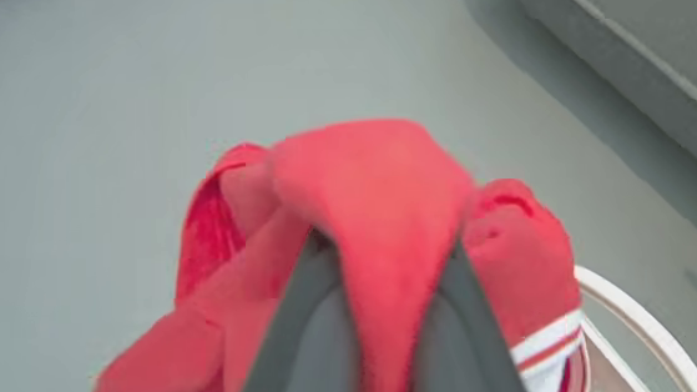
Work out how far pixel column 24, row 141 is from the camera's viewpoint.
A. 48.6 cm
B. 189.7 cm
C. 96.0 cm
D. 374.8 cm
A.
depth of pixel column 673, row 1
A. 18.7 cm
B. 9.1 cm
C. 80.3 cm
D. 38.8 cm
D.
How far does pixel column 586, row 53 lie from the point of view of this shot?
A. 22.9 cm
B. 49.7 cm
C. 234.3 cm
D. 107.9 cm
B.
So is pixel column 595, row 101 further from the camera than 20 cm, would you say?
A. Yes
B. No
A.
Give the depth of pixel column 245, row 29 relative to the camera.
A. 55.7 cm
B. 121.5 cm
A.
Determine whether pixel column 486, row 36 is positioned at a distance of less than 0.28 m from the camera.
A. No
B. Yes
A.
